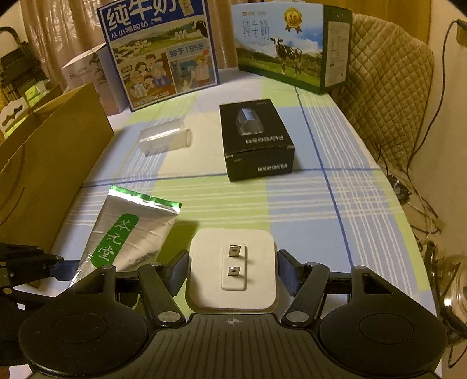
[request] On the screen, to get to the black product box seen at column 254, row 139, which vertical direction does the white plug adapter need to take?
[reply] Up.
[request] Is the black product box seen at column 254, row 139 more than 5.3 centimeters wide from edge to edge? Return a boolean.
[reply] True
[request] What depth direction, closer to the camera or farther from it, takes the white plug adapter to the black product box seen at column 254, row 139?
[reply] Farther.
